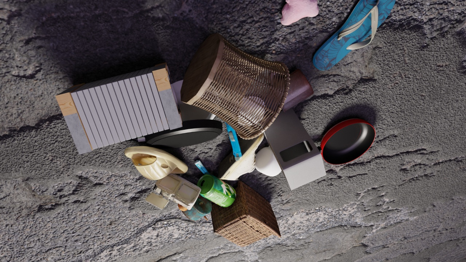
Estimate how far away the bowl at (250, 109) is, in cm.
104.9
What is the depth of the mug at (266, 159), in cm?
118.1
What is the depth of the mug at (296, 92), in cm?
99.2
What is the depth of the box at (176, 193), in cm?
107.7
